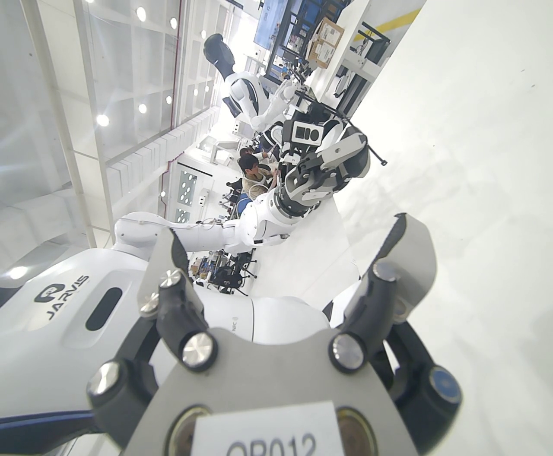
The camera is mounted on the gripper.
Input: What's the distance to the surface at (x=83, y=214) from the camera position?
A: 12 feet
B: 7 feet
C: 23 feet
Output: A
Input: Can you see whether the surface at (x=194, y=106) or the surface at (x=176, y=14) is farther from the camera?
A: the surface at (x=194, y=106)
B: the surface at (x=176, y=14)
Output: A
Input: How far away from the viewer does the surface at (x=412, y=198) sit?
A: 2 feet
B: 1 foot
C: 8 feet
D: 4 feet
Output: B
